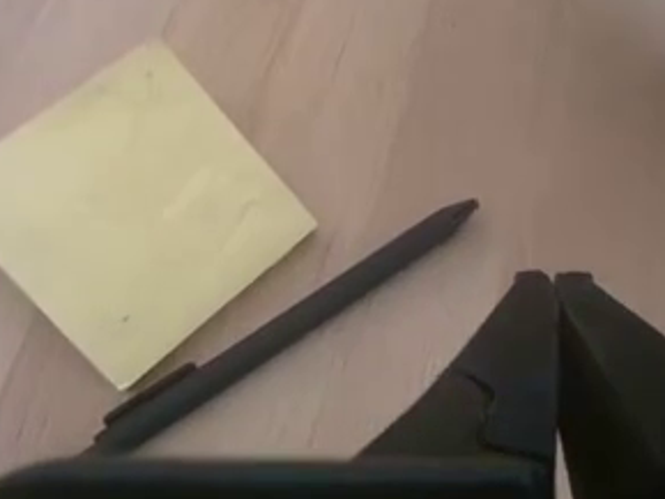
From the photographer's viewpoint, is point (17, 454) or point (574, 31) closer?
point (17, 454)

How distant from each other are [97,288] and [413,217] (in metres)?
0.099

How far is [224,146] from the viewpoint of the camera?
244 mm

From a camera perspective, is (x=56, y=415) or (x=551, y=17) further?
(x=551, y=17)

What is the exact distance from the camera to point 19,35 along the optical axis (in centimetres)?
29.5

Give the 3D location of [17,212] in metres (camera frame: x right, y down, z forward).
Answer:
(-0.087, -0.011, 0.230)

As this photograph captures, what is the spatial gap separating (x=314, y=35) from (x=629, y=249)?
0.462 feet

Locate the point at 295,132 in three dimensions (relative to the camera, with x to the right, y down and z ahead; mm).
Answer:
(-12, -42, 272)

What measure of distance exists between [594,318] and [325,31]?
22.3 centimetres

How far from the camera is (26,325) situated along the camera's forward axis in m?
0.254

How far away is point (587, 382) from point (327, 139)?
0.200m

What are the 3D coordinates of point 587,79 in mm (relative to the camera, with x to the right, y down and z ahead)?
(97, -65, 272)

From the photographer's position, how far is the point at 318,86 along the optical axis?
0.913 feet

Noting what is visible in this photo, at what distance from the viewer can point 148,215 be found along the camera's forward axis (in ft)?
0.780

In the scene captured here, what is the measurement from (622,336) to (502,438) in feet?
0.086

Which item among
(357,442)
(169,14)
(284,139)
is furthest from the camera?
(169,14)

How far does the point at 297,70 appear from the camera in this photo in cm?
28.1

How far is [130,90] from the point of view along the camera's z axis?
0.239 meters

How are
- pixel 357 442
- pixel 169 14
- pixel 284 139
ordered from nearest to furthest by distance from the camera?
pixel 357 442 < pixel 284 139 < pixel 169 14

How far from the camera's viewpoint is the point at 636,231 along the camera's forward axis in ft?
0.816

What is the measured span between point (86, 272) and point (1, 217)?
0.027 m

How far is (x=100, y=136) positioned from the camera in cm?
23.7
